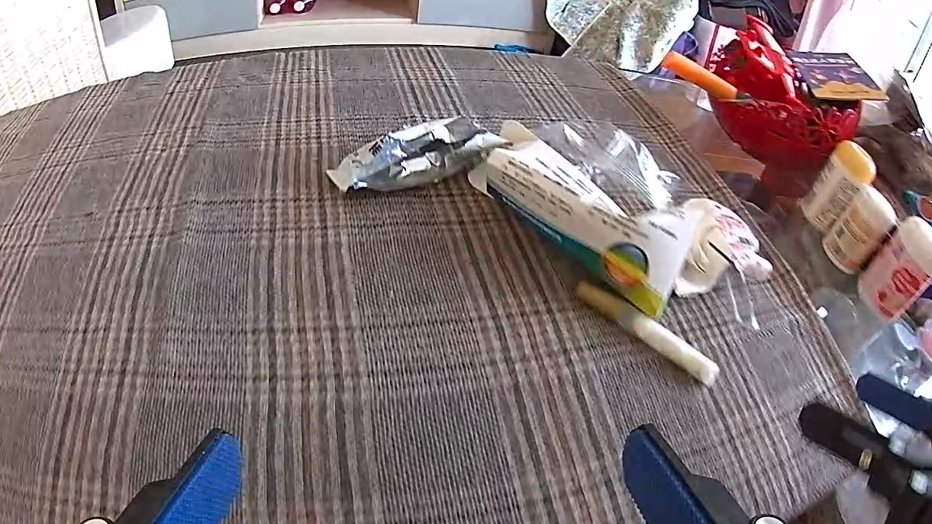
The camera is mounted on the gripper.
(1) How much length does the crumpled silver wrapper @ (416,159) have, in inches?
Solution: Probably 4.5in.
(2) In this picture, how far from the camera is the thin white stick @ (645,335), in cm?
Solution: Depth: 25.7cm.
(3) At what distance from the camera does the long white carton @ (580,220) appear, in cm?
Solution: Roughly 25.6cm.
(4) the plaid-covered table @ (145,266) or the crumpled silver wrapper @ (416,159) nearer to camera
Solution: The closer one is the plaid-covered table.
